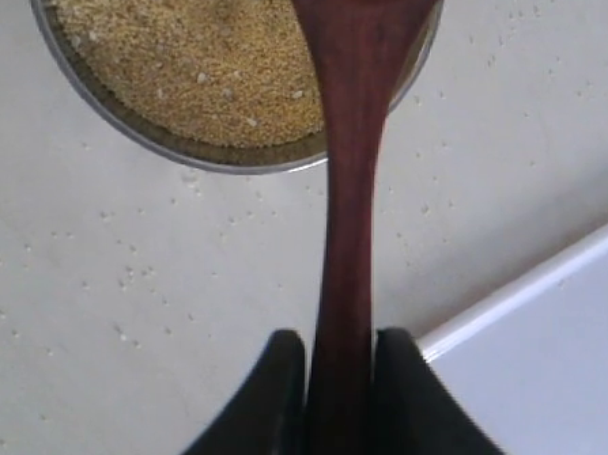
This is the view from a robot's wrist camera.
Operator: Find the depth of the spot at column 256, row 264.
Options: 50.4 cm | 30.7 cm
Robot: 30.7 cm
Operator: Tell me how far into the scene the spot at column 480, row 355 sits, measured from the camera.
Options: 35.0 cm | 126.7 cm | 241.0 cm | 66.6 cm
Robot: 35.0 cm
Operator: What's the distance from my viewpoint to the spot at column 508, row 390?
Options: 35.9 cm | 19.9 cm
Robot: 35.9 cm
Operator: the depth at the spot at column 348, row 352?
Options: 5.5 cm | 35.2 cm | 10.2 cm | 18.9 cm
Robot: 10.2 cm
